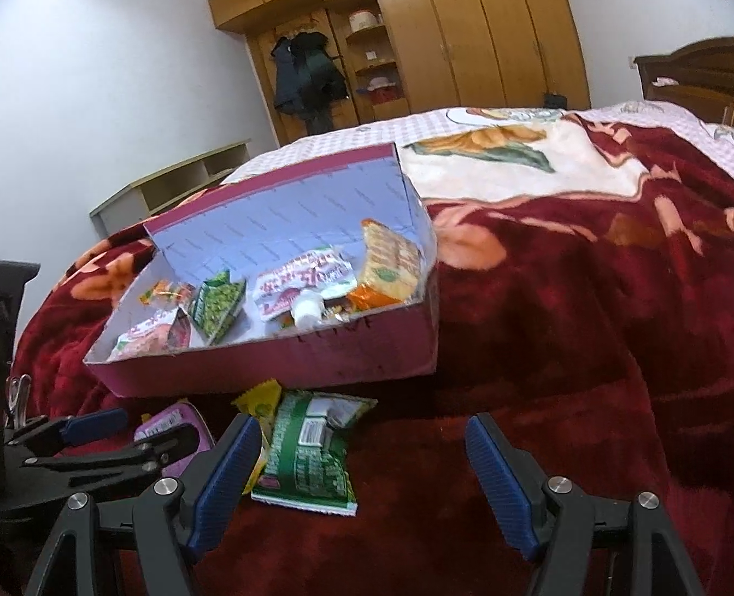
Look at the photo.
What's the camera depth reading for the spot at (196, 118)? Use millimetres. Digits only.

2017

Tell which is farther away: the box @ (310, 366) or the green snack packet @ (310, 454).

box

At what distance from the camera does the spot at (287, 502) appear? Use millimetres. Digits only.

144

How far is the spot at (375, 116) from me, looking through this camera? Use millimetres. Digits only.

2818

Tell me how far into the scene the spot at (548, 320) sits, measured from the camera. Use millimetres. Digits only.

175

